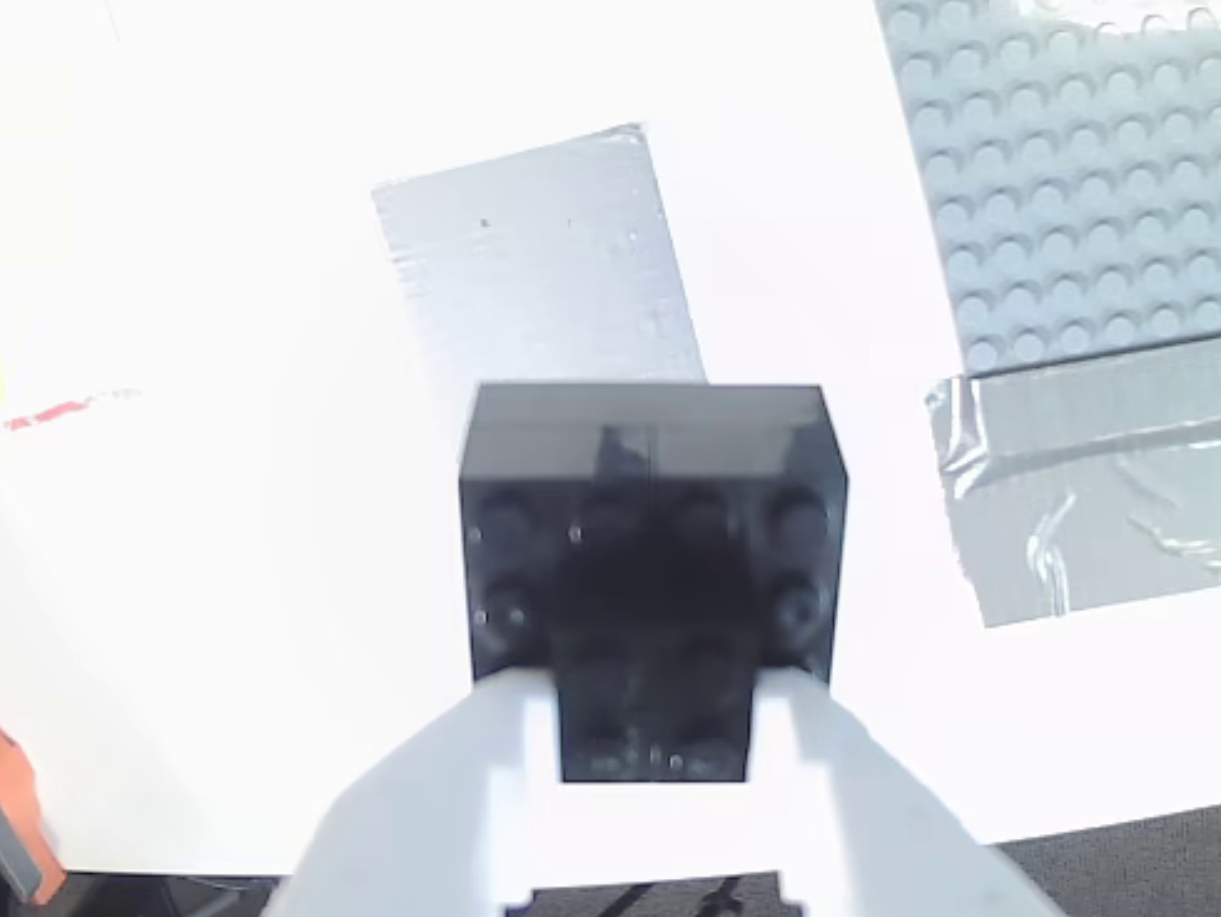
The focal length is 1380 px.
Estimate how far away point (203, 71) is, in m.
0.236
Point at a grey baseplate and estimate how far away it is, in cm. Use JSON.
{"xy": [1125, 125], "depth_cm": 20.0}
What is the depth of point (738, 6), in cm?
20.9
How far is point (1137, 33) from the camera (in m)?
0.193
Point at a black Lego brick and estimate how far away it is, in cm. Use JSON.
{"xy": [651, 554], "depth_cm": 11.4}
